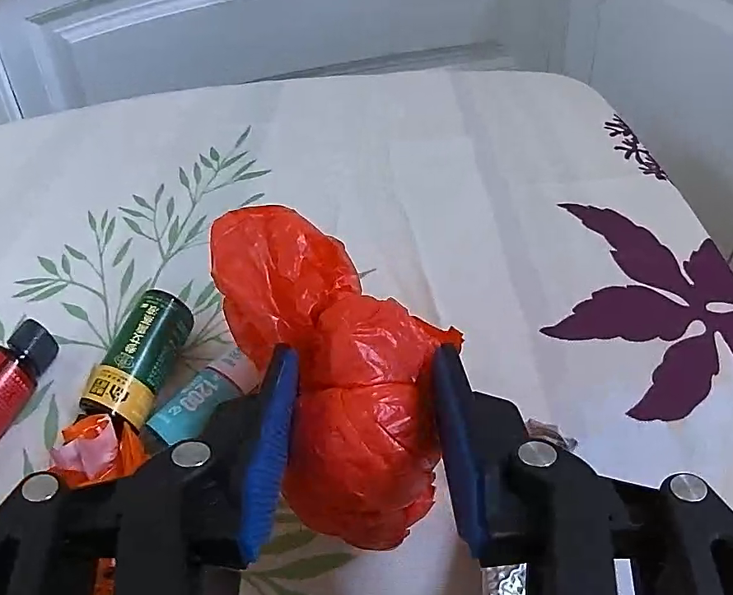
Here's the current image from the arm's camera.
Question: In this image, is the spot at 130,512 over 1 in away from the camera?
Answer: Yes.

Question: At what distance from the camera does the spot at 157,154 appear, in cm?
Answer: Approximately 28.7 cm.

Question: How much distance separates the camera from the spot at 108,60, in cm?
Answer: Looks like 50.7 cm.

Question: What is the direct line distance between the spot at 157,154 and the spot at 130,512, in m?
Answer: roughly 0.270 m

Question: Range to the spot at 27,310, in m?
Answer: About 0.201 m from the camera.

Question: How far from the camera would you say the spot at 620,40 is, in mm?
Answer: Its depth is about 570 mm.

